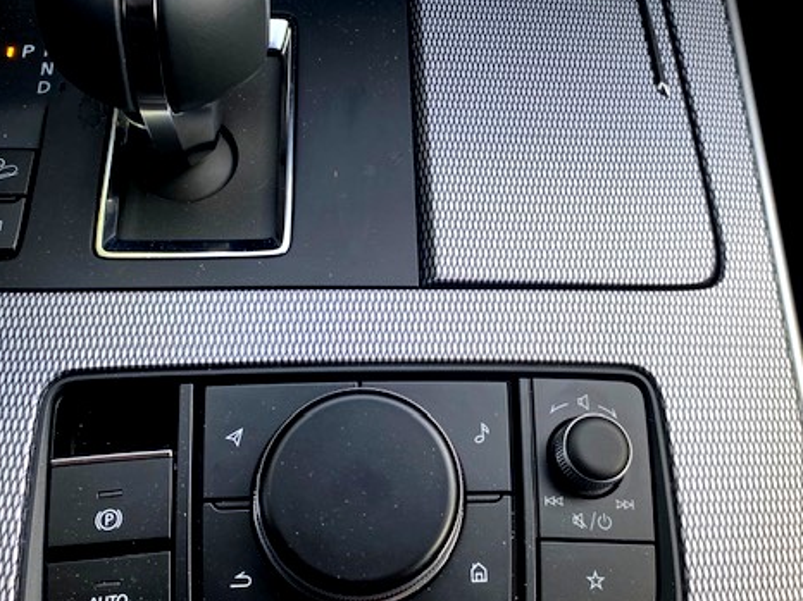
From where the picture was taken, the surface at (228, 474) is about 44.1 cm away.
The picture puts the glossy black button panel seen at (342, 496) at a depth of 42.4 cm.
The actual distance between the glossy black button panel seen at (342, 496) and the gear shift lever seen at (159, 19) is close to 12.5 cm.
Of the music note button seen at (469, 426) and the surface at (572, 2), the lower depth value goes to the music note button seen at (469, 426).
